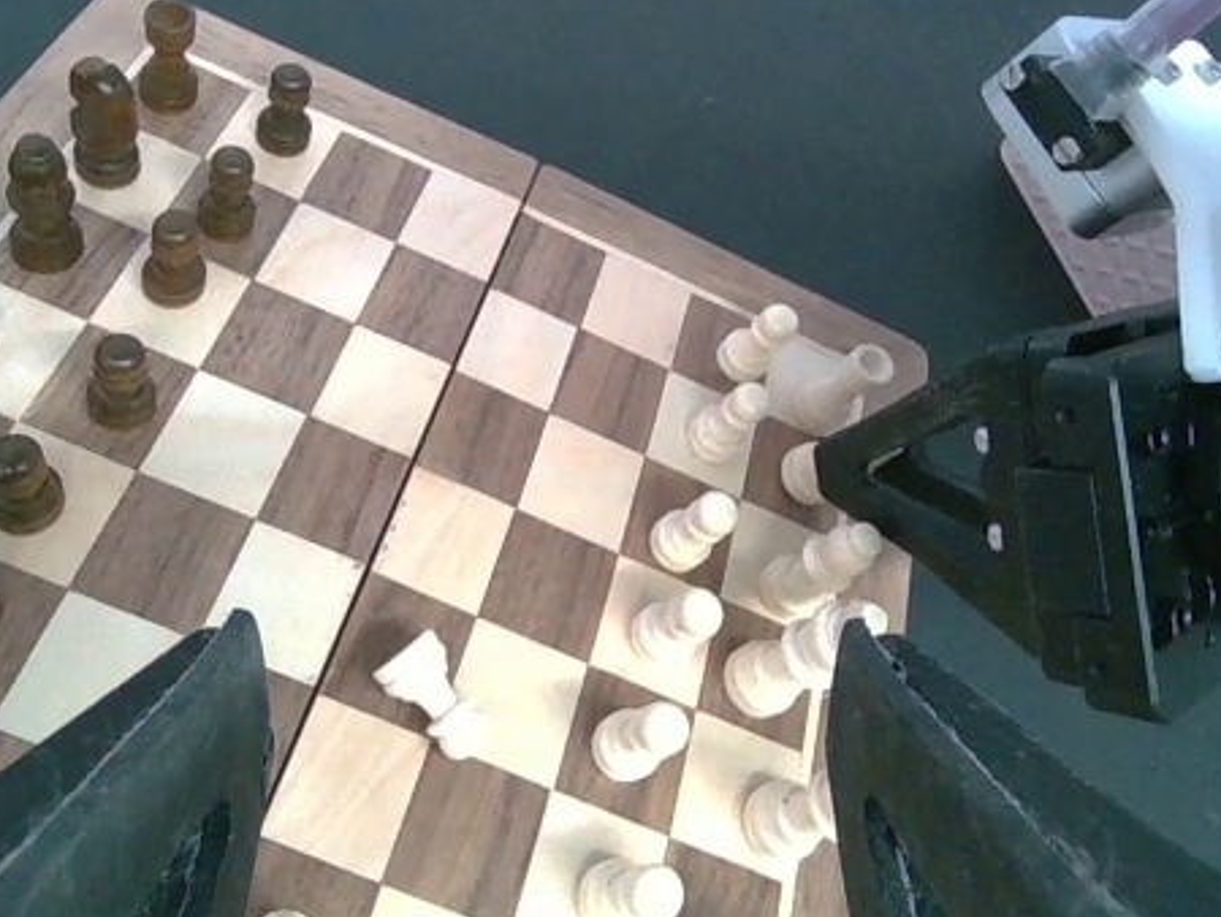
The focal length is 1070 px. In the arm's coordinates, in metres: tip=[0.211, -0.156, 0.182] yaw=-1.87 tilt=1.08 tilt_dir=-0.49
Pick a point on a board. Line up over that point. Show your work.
Board: pixel (430, 288)
Where the gripper would land: (304, 881)
Gap right in the picture ≈ 0.014 m
Gap up in the picture ≈ 0.150 m
Picture right, in the arm's axes = (cos(yaw), sin(yaw)) = (cos(-1.87), sin(-1.87)) = (-0.295, -0.956)
Picture up, in the arm's axes = (-sin(yaw), cos(yaw)) = (0.956, -0.295)
Move = gap right × picture right + gap up × picture up = 0.014 × (-0.295, -0.956) + 0.150 × (0.956, -0.295) = (0.139, -0.058) m
New position = tip + move = (0.211, -0.156) + (0.139, -0.058) = (0.350, -0.214) m
Length of the move = √(0.139² + (-0.058)²) = 0.151 m
Lined up before moving (within 0.02 m)? 0.151 ≥ 0.02, so no
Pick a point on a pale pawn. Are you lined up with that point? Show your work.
Pale pawn: pixel (636, 742)
Where the gripper would land: (304, 881)
Gap right in the picture ≈ 0.065 m
Gap up in the picture ≈ 0.029 m
Picture right, in the arm's axes = (cos(yaw), sin(yaw)) = (cos(-1.87), sin(-1.87)) = (-0.295, -0.956)
Picture up, in the arm's axes = (-sin(yaw), cos(yaw)) = (0.956, -0.295)
Move = gap right × picture right + gap up × picture up = 0.065 × (-0.295, -0.956) + 0.029 × (0.956, -0.295) = (0.009, -0.071) m
New position = tip + move = (0.211, -0.156) + (0.009, -0.071) = (0.220, -0.227) m
Length of the move = √(0.009² + (-0.071)²) = 0.072 m
Lined up (within 0.02 m)? 0.072 ≥ 0.02, so no
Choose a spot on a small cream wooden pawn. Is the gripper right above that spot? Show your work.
Small cream wooden pawn: pixel (744, 354)
Where the gripper would land: (304, 881)
Gap right in the picture ≈ 0.107 m
Gap up in the picture ≈ 0.143 m
Picture right, in the arm's axes = (cos(yaw), sin(yaw)) = (cos(-1.87), sin(-1.87)) = (-0.295, -0.956)
Picture up, in the arm's axes = (-sin(yaw), cos(yaw)) = (0.956, -0.295)
Move = gap right × picture right + gap up × picture up = 0.107 × (-0.295, -0.956) + 0.143 × (0.956, -0.295) = (0.105, -0.144) m
New position = tip + move = (0.211, -0.156) + (0.105, -0.144) = (0.316, -0.300) m
Length of the move = √(0.105² + (-0.144)²) = 0.178 m
Lined up (within 0.02 m)? 0.178 ≥ 0.02, so no
